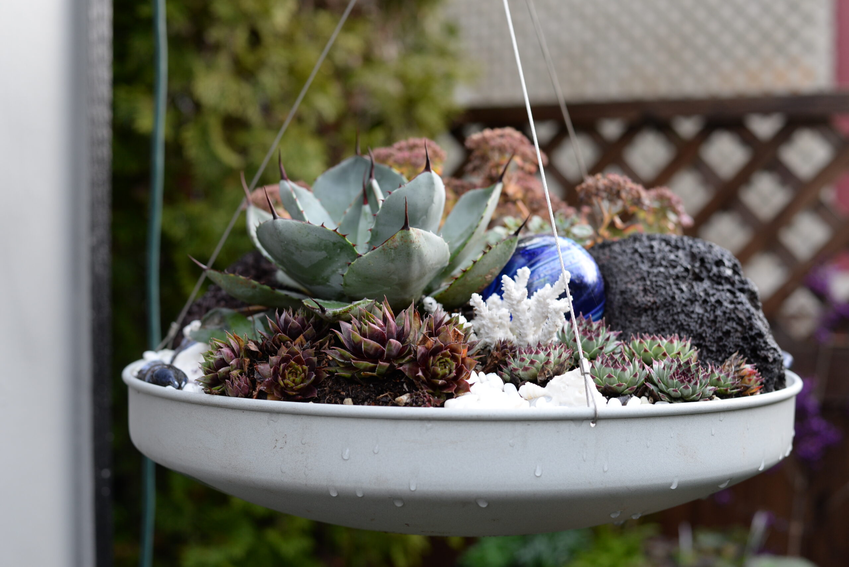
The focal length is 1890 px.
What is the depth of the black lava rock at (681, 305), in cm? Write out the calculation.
Endpoints: (589, 249), (784, 385)
Actual span ≈ 17.8 cm
Span in pixels = √((784 - 589)² + (385 - 249)²) = 238 px
Depth = focal length × actual span / span in pixels = 1890 × 17.8 / 238 = 141.4 cm
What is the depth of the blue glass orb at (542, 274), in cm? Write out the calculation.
Endpoints: (481, 292), (602, 315)
Actual span ≈ 9.2 cm
Span in pixels = √((602 - 481)² + (315 - 292)²) = 123 px
Depth = focal length × actual span / span in pixels = 1890 × 9.2 / 123 = 141.4 cm
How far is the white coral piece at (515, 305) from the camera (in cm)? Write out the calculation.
Endpoints: (470, 304), (570, 304)
Actual span ≈ 7.0 cm
Span in pixels = 570 - 470 = 100 px
Depth = focal length × actual span / span in pixels = 1890 × 7.0 / 100 = 132.3 cm
